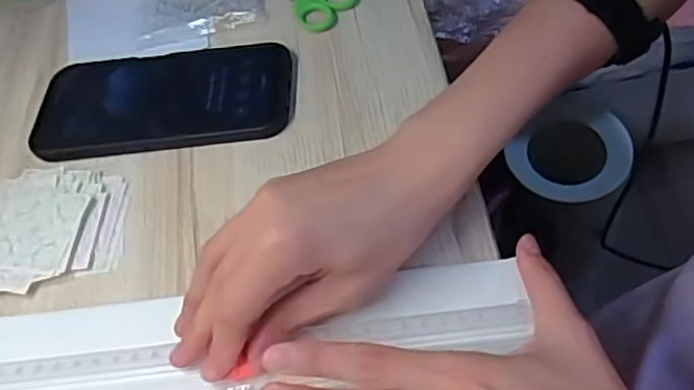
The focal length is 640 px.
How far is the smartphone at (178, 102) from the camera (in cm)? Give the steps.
Opposite edges: (36, 116), (295, 87)
Physical span across the line of sight ≈ 17.7 cm
Apparent span = √((295 - 36)² + (116 - 87)²) = 261 px
Depth = focal length × physical span / apparent span = 640 × 17.7 / 261 = 43.4 cm
